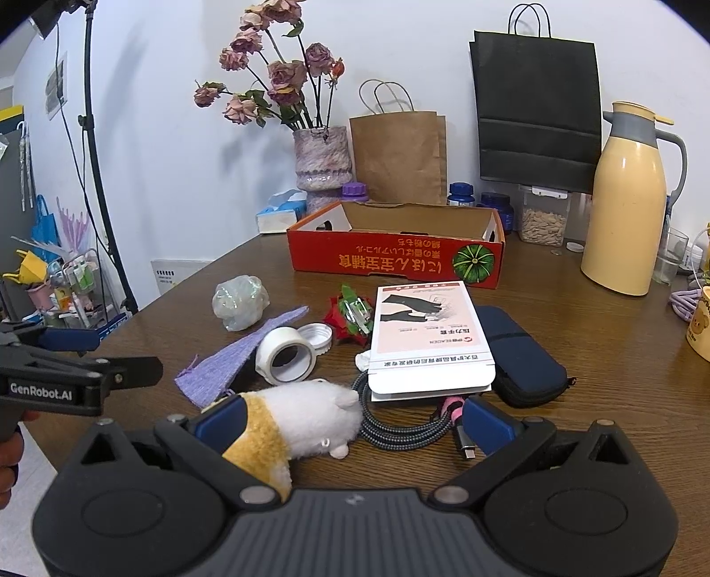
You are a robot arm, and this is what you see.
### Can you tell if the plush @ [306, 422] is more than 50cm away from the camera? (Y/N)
N

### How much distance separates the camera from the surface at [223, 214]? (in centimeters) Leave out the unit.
97.3

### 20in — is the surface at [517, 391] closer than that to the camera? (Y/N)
Y

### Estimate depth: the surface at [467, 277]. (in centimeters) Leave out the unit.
44.2

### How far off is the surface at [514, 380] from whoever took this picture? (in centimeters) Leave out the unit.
24.7

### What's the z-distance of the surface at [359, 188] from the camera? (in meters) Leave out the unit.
0.675

